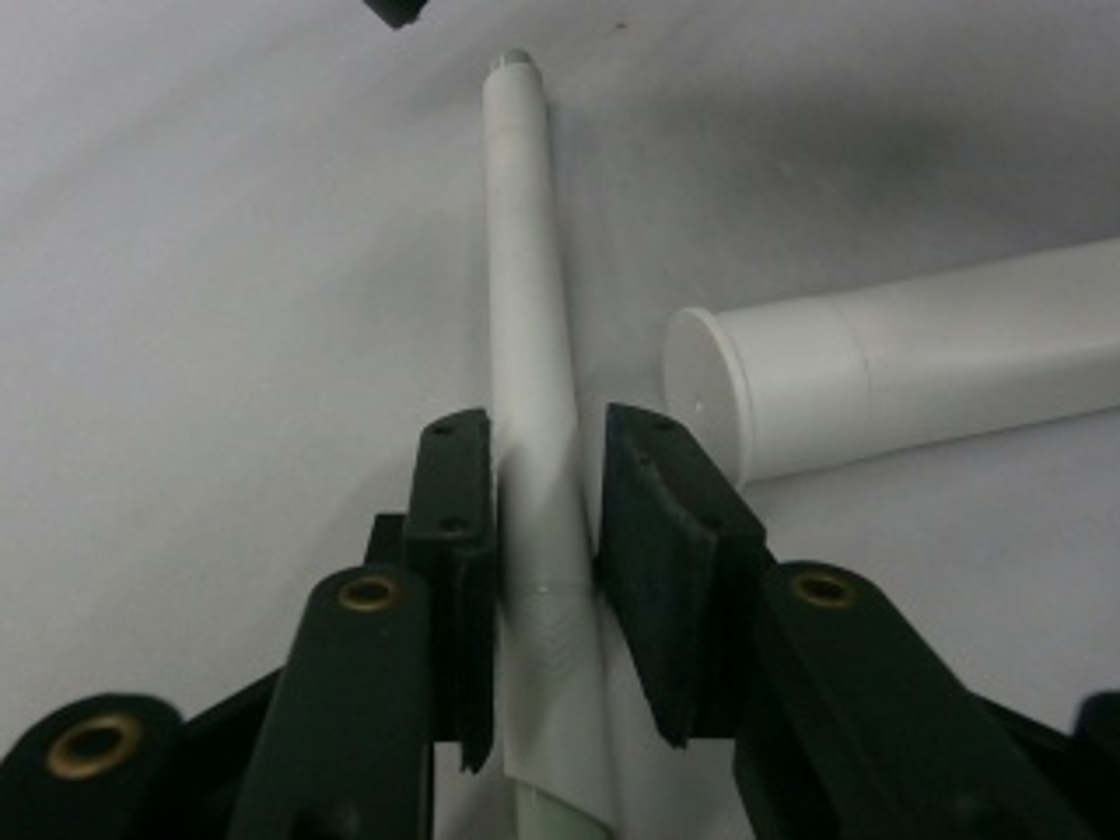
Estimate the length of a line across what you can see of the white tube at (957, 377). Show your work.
True size ≈ 2.3 cm
Edge pixels: (940, 273), (967, 436)
Apparent size = √((967 - 940)² + (436 - 273)²) = 165 px
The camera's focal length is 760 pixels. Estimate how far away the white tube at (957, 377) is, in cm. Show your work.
Distance from the camera = focal length · true size / apparent size = 760 · 2.3 / 165 = 10.6 cm
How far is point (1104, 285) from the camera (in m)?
0.10
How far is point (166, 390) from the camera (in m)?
0.13
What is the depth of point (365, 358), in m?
0.13
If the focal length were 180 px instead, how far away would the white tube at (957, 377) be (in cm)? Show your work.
Distance from the camera = focal length · true size / apparent size = 180 · 2.3 / 165 = 2.5 cm
